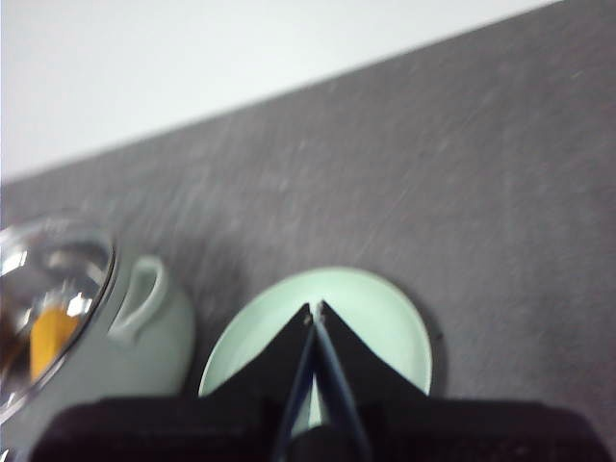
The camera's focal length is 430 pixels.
Compared with the fingertips, the plate at (385, 319) sits off to the side by 6.1 cm right.
Viewed through the wrist-mounted camera, the plate at (385, 319) is displaced vertically from the gripper's boresight by 13.6 cm down.
For the fingertips to be even with the plate at (385, 319), the arm must advance 20.7 cm.
